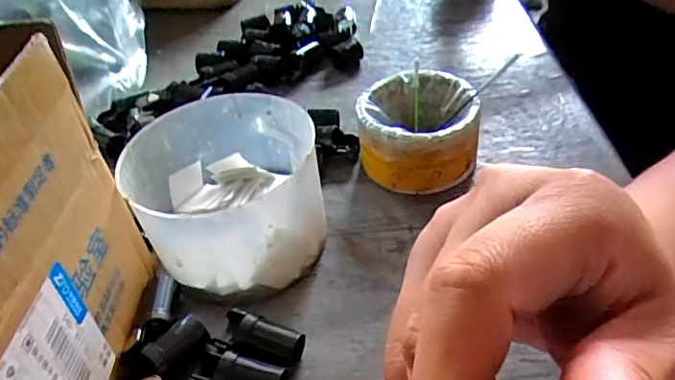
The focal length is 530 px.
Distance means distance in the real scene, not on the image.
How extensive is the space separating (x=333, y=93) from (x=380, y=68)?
55 millimetres

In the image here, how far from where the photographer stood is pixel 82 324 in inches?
9.95

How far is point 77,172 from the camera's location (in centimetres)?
25.5

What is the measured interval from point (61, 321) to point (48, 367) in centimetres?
1.9

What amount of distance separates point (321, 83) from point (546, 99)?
20.1 centimetres

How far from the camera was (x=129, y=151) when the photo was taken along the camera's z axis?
0.322m

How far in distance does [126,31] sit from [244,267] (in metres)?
0.330

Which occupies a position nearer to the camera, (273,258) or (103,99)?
(273,258)

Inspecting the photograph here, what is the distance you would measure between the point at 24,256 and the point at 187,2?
520 mm

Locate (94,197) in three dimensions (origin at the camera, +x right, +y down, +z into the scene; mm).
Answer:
(-124, 4, 271)

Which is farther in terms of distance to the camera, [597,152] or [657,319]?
[597,152]

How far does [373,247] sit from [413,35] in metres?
0.282

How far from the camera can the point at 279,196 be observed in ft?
0.929

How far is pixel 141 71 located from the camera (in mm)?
537

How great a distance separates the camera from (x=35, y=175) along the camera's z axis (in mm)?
224

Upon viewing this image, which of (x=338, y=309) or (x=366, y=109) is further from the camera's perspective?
(x=366, y=109)

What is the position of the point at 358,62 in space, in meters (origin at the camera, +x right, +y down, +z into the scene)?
(0.020, -0.125, 0.525)

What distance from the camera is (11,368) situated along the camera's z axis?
20.1 cm

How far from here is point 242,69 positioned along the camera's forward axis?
494 millimetres

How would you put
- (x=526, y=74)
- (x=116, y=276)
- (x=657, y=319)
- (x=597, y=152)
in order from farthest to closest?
(x=526, y=74)
(x=597, y=152)
(x=116, y=276)
(x=657, y=319)

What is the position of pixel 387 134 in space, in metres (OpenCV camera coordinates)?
(0.034, -0.037, 0.355)

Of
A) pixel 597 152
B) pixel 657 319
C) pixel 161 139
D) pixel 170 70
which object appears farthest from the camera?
pixel 170 70

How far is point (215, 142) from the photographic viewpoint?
37.3 centimetres
